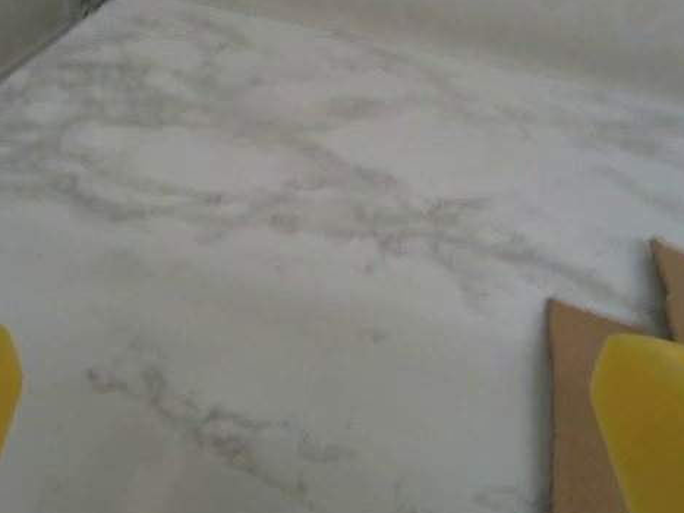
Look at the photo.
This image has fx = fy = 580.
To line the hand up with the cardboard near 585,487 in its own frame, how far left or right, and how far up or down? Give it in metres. right by 0.095 and down by 0.115
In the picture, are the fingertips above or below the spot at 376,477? above
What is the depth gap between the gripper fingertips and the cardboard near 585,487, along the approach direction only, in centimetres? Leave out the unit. 5.1
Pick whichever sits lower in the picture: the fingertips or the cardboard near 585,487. the cardboard near 585,487
